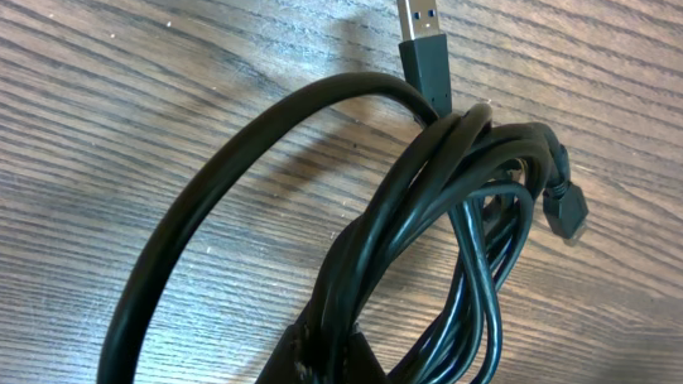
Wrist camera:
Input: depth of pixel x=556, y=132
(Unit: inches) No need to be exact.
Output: It's about 8 in away.
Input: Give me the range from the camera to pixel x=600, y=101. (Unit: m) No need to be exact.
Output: Approximately 0.20 m.
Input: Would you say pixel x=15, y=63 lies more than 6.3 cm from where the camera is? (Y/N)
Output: Y
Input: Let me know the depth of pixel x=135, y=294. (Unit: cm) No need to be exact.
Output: About 8 cm.
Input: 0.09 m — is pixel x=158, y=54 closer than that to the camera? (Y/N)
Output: N
